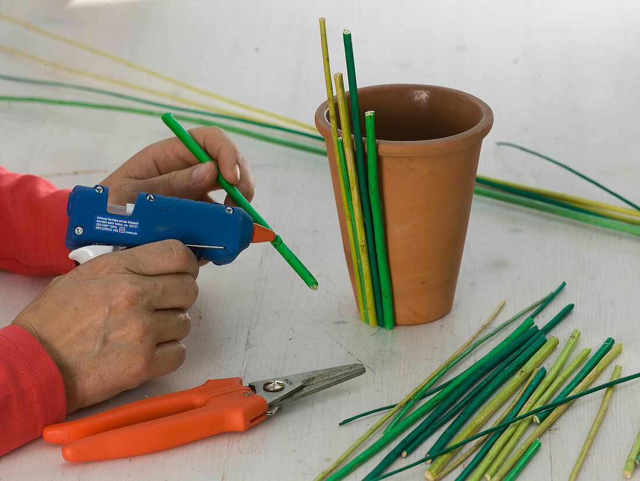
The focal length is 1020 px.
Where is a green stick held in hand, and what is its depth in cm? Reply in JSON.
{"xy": [241, 200], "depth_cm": 67.8}
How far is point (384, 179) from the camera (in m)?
0.625
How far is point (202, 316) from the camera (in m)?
0.705
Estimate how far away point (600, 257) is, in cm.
74.6
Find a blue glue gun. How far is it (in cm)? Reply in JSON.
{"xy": [157, 225], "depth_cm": 62.2}
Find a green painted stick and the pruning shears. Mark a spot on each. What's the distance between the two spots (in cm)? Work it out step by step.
Green painted stick: at (341, 175), depth ≈ 63.1 cm
Pruning shears: at (188, 415), depth ≈ 58.0 cm
Gap across the image ≈ 16.5 cm
Depth gap = 63.1 - 58.0 = 5.1 cm
Distance = √(gap across the image² + depth gap²) = √(16.5² + 5.1²) = 17.3 cm
